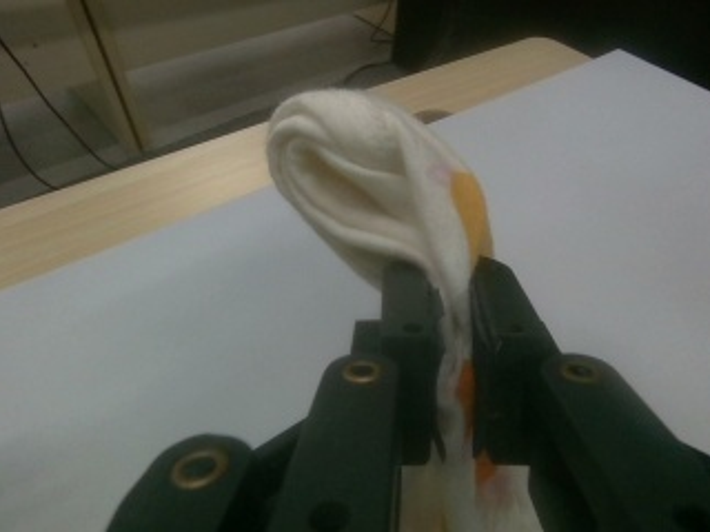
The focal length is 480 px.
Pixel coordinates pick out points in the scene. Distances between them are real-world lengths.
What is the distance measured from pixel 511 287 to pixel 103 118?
1.570 metres

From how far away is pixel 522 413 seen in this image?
76mm

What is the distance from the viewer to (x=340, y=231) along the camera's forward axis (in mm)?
111

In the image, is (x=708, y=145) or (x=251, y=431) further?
(x=708, y=145)

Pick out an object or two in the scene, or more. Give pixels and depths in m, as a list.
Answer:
- cloth (393, 200): 0.106 m

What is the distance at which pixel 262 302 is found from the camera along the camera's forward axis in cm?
27.1

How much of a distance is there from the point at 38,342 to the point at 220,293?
3.51 inches

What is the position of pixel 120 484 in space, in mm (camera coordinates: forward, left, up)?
(209, 97, -91)

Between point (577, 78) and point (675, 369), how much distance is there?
0.322 metres

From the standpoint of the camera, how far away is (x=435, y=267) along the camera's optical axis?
98 millimetres

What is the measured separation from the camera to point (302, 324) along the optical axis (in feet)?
0.857

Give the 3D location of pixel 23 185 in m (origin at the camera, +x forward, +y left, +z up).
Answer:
(1.321, 0.855, 0.210)

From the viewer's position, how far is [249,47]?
6.083 ft

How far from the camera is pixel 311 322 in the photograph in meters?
0.262

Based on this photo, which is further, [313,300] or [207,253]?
[207,253]

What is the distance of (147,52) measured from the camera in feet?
4.183

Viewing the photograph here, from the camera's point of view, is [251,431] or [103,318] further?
[103,318]

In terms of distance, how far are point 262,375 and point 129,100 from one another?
132.7cm
